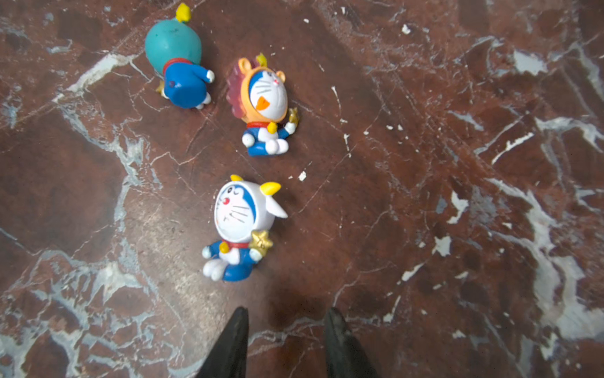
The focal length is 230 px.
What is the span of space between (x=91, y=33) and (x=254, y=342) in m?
0.203

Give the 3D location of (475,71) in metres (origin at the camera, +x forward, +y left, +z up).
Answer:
(0.155, -0.108, 0.069)

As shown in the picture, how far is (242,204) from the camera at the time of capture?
4.01 inches

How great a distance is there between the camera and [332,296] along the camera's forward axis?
0.412 feet

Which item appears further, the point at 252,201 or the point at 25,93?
the point at 25,93

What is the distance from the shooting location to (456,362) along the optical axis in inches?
4.95

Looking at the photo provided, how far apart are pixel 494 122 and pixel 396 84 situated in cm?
6.1

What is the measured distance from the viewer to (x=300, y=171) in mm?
136

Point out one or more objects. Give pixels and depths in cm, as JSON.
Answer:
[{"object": "lion-maned figurine", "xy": [265, 105], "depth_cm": 11.4}, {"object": "teal-hooded figurine", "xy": [178, 66], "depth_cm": 11.7}]

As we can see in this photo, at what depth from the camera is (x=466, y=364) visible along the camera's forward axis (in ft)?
0.413

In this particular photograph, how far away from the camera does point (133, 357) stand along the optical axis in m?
0.113

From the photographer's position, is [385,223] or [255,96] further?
[385,223]

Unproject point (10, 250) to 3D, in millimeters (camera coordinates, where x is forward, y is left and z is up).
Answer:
(116, 158, -31)

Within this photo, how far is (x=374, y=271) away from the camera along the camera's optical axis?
0.425 feet

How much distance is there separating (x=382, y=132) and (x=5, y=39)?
9.73 inches

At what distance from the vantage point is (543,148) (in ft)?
0.491

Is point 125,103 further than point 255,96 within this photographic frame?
Yes
